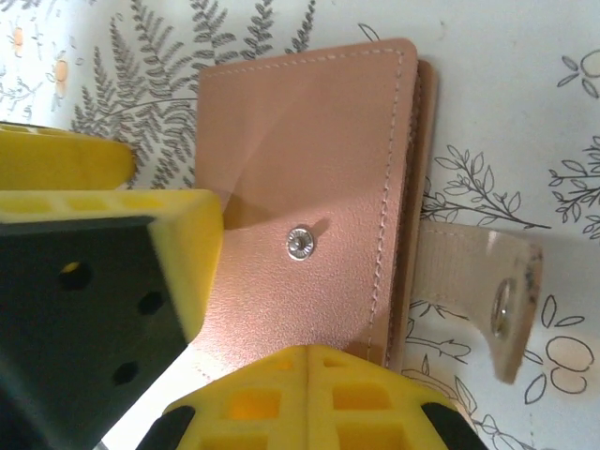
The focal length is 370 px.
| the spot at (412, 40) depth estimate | 97 mm. |
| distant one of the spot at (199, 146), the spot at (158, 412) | The spot at (158, 412). |
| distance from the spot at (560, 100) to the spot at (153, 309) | 102 mm. |
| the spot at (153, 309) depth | 81 mm. |
